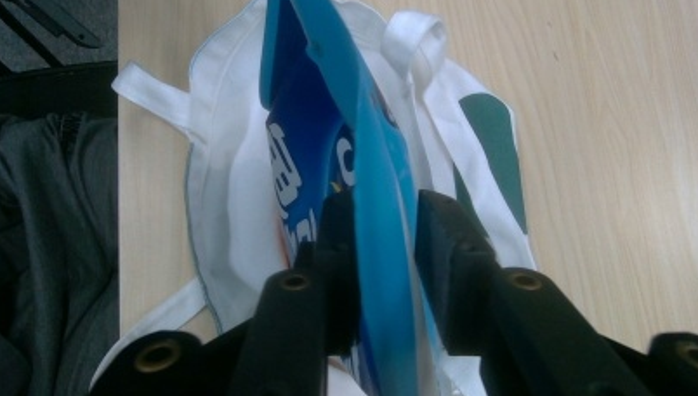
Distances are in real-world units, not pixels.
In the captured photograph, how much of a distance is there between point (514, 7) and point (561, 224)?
0.21 m

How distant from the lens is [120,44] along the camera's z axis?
32.6cm

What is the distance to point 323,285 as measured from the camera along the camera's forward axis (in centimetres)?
7.0

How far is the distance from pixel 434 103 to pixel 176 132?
0.21 meters

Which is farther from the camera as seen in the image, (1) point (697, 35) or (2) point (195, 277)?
(1) point (697, 35)

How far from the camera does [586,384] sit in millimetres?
47

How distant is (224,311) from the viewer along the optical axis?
0.852 ft

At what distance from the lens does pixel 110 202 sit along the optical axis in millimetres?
386

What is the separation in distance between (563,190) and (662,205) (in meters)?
0.09

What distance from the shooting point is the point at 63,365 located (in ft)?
1.11

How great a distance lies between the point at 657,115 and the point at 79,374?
577mm

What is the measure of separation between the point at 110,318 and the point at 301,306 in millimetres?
390

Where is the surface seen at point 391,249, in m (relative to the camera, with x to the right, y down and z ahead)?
(0.009, 0.011, 0.079)

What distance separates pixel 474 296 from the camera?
0.07 metres

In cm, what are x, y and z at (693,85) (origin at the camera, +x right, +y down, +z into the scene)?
(32.2, -10.5, 34.7)

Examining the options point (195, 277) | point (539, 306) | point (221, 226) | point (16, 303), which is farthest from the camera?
point (16, 303)

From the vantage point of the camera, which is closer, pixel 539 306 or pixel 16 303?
pixel 539 306

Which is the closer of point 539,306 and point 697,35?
point 539,306

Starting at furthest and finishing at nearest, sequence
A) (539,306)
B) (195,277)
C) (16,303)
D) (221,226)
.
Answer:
(16,303) > (195,277) > (221,226) > (539,306)

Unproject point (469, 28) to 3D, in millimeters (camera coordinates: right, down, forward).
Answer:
(112, -157, 345)

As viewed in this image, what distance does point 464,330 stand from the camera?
0.08 meters

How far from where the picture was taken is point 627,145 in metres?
0.34

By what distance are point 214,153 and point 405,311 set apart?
22.8 centimetres
